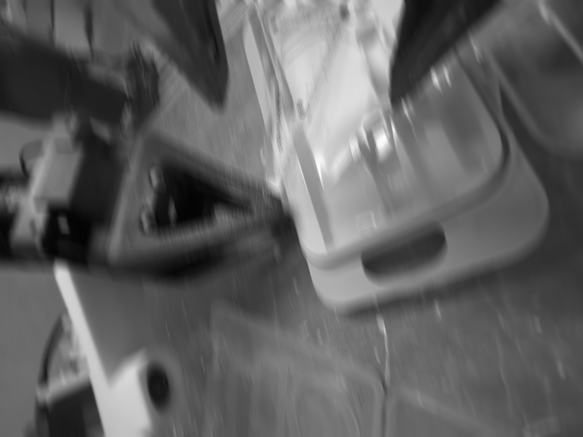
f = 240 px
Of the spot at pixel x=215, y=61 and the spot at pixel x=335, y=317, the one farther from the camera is the spot at pixel x=335, y=317.
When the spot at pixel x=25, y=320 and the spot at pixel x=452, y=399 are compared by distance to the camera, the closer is the spot at pixel x=452, y=399.
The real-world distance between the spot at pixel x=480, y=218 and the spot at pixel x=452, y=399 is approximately 7.4 centimeters.
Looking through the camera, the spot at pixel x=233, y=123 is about 22.2 centimeters away.
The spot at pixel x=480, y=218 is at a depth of 7.9 centimeters.
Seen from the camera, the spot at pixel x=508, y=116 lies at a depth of 9.1 centimeters.
